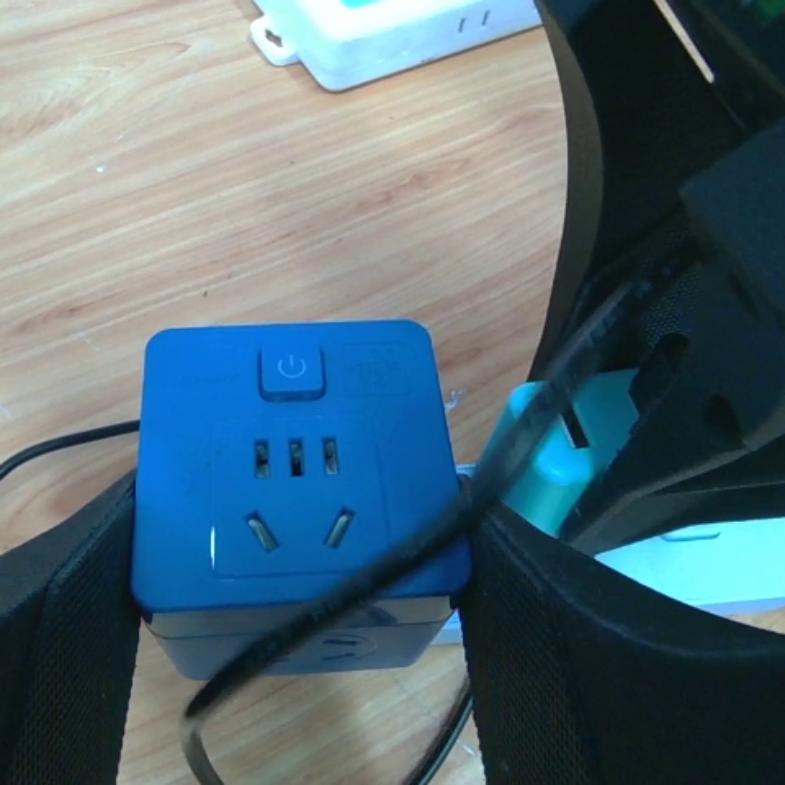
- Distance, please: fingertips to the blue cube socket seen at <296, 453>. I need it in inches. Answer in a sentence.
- The blue cube socket seen at <296, 453> is located 0.8 inches from the end effector's fingertips.
